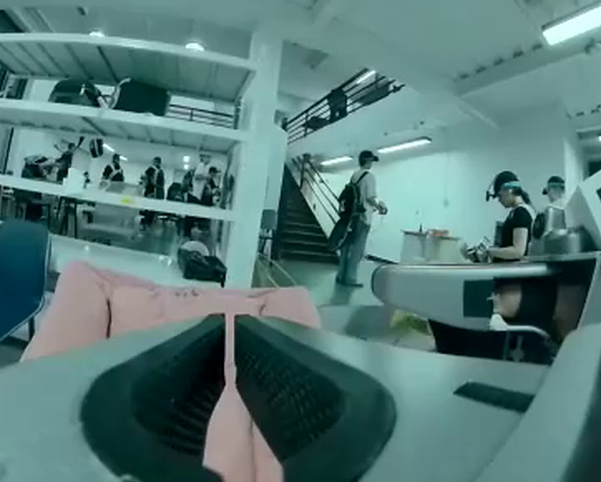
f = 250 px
Report the depth value at the surface at (x=123, y=241). (Unit: feet) Tell me briefly. Estimated at 5.7 feet.
Need the farther of the surface at (x=434, y=157) and the surface at (x=42, y=49) from the camera. Answer in a sentence. My answer is the surface at (x=434, y=157).
Give an estimate of the distance between the surface at (x=434, y=157) and the surface at (x=306, y=291). (Unit: feet) Answer in a sentence. They're about 15.0 feet apart.
Who's farther from the camera here, the surface at (x=425, y=236) or the surface at (x=434, y=70)? Answer in a sentence. The surface at (x=425, y=236) sits farther back.
Assess if the surface at (x=371, y=17) is at a larger distance from the camera than the surface at (x=306, y=291). Return a boolean. true
Distance from the surface at (x=42, y=49) to the surface at (x=123, y=241)? (Unit: feet) Answer in a sentence. It's about 5.1 feet.
